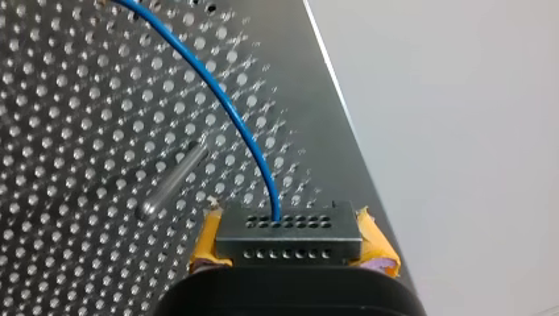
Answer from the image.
[request] Checking: how far is the grey perforated block at (290, 231) from my camera right now?
[reply] 112 mm.
[request] What's the distance from my viewpoint to the upright post at (173, 181)?
[reply] 255 mm.
[request] What's the distance from my viewpoint to the surface at (96, 90)?
[reply] 342 mm.
